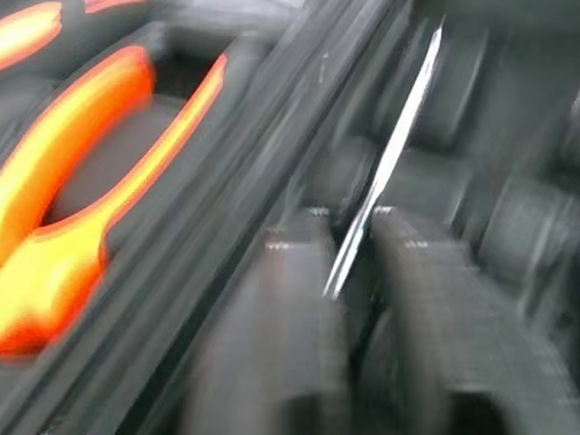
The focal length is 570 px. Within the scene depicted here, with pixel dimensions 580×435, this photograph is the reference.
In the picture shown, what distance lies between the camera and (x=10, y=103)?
0.480ft

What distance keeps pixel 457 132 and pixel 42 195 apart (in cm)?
9.9

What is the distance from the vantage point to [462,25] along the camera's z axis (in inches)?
6.53

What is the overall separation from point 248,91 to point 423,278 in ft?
0.24

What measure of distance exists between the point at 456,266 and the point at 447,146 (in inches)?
2.63

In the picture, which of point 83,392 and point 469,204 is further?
point 469,204

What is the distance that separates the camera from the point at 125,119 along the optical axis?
14.2 centimetres

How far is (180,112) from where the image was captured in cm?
13.9

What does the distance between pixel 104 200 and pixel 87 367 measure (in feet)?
0.13

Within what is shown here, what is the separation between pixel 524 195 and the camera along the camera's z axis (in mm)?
124

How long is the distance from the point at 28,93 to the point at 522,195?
12.3 cm

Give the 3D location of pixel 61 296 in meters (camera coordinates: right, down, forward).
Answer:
(-0.039, 0.014, 0.099)

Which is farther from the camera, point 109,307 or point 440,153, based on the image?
point 440,153

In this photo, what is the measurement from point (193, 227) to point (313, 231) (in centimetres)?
2.4

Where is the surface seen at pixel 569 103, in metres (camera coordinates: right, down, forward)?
(0.071, -0.029, 0.143)

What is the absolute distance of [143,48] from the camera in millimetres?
160

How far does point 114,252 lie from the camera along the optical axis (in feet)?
0.35

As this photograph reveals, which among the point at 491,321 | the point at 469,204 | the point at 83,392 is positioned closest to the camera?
the point at 491,321

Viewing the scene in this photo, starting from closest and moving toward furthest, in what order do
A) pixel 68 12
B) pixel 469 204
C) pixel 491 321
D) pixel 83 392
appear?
1. pixel 491 321
2. pixel 83 392
3. pixel 469 204
4. pixel 68 12

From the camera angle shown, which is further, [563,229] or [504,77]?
[504,77]

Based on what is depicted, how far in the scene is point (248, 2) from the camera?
165mm

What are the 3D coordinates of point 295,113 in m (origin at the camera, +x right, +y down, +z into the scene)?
(0.001, -0.024, 0.129)

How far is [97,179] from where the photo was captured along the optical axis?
12.6 centimetres
